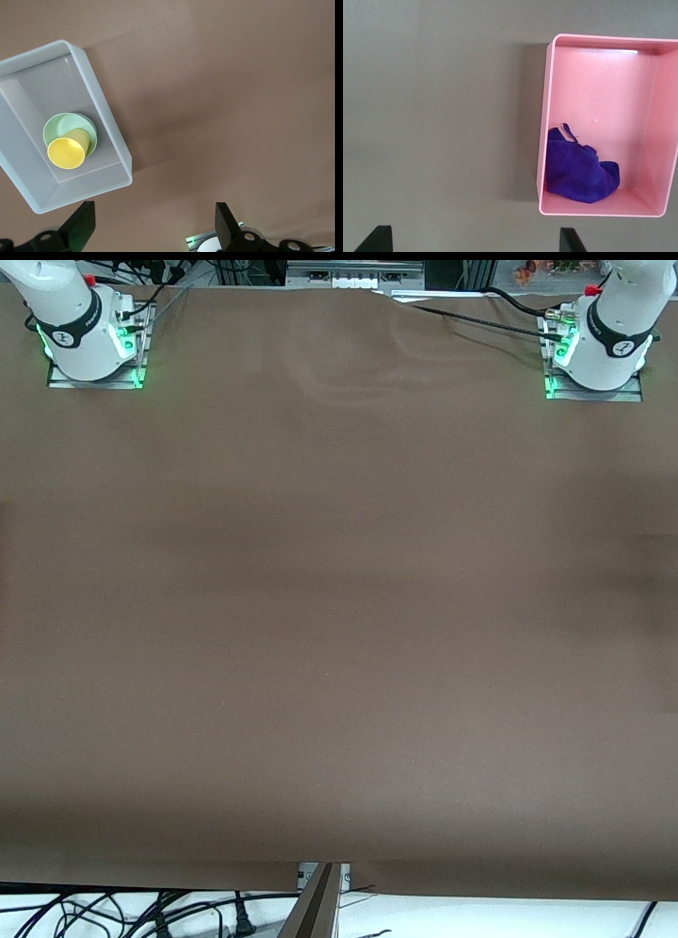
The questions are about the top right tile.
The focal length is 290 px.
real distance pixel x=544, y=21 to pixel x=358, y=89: 38.7 cm.
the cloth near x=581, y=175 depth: 56.8 cm.
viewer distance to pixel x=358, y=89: 55.1 cm.
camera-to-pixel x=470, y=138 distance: 59.1 cm.
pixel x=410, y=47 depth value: 53.9 cm.
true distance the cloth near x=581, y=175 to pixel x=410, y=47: 41.6 cm.
